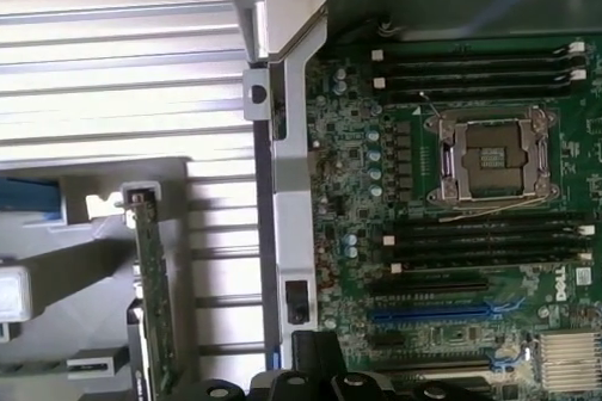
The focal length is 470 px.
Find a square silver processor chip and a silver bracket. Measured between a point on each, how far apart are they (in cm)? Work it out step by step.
Square silver processor chip: pixel (493, 148), depth: about 35.4 cm
Silver bracket: pixel (255, 76), depth: about 22.2 cm
Offset in the image plane: about 17.3 cm
Depth offset = 35.4 - 22.2 = 13.2 cm
Straight-line distance = sqrt(offset in the image plane^2 + depth offset^2) = sqrt(17.3^2 + 13.2^2) = 21.8 cm
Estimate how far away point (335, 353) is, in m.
0.141
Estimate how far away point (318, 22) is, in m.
0.221
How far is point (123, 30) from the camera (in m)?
0.376
